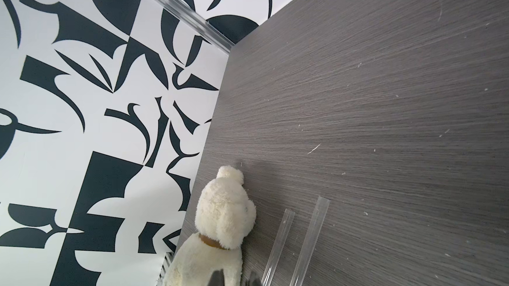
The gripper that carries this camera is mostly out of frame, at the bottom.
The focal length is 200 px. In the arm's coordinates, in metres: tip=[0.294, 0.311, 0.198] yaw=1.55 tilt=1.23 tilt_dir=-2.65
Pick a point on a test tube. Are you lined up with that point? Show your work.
Test tube: at (317, 220)
Going straight down, the gripper lands at: (243, 281)
Offset right in the picture ≈ -0.069 m (measured parallel to the ground, though from here the point appears right of the landing spot)
Offset up in the picture ≈ 0.071 m
Picture right, in the arm's axes = (cos(yaw), sin(yaw)) = (cos(1.55), sin(1.55)) = (0.021, 1.000)
Picture up, in the arm's axes = (-sin(yaw), cos(yaw)) = (-1.000, 0.021)
Move = offset right × picture right + offset up × picture up = -0.069 × (0.021, 1.000) + 0.071 × (-1.000, 0.021) = (-0.072, -0.068) m
Goal = tip + move = (0.294, 0.311) + (-0.072, -0.068) = (0.222, 0.243) m
Length of the move = √((-0.072)² + (-0.068)²) = 0.099 m
Lined up (within 0.02 m)? 0.099 ≥ 0.02, so no
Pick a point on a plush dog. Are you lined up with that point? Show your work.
Plush dog: at (210, 252)
Going straight down, the gripper lands at: (243, 281)
Offset right in the picture ≈ -0.218 m
Offset up in the picture ≈ 0.040 m
Picture right, in the arm's axes = (cos(yaw), sin(yaw)) = (cos(1.55), sin(1.55)) = (0.021, 1.000)
Picture up, in the arm's axes = (-sin(yaw), cos(yaw)) = (-1.000, 0.021)
Move = offset right × picture right + offset up × picture up = -0.218 × (0.021, 1.000) + 0.040 × (-1.000, 0.021) = (-0.045, -0.217) m
Goal = tip + move = (0.294, 0.311) + (-0.045, -0.217) = (0.249, 0.094) m
Length of the move = √((-0.045)² + (-0.217)²) = 0.222 m
Lined up (within 0.02 m)? 0.222 ≥ 0.02, so no
